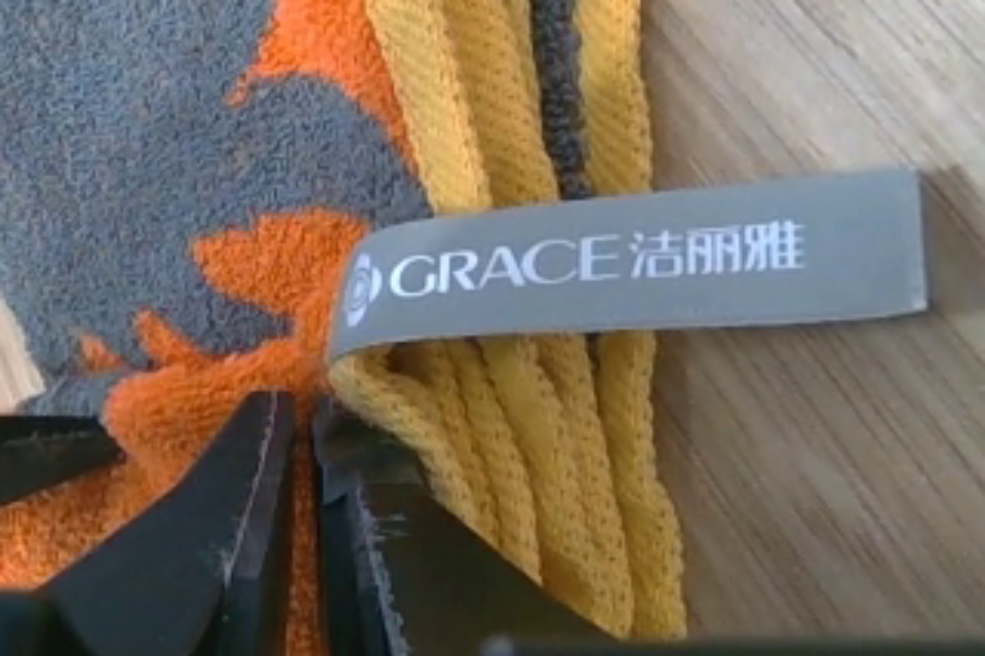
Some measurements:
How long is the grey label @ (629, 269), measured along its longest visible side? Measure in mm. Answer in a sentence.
Along its longest axis, the grey label @ (629, 269) measures 54mm.
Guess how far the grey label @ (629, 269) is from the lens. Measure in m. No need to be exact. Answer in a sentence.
In this image, the depth of the grey label @ (629, 269) is roughly 0.11m.
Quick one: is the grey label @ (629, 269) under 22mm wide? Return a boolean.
true
